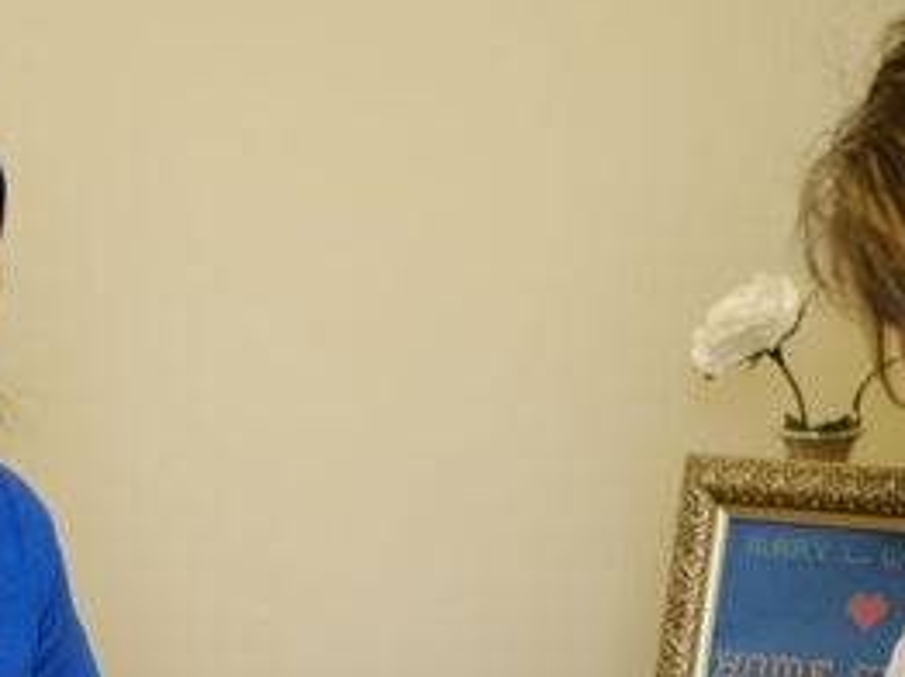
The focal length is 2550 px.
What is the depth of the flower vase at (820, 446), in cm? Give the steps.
Opposite edges: (780, 441), (857, 444)
Actual span ≈ 7.9 cm
Span in the image = sqrt((857 - 780)^2 + (444 - 441)^2) = 77 px
Depth = focal length * actual span / span in the image = 2550 * 7.9 / 77 = 261.6 cm
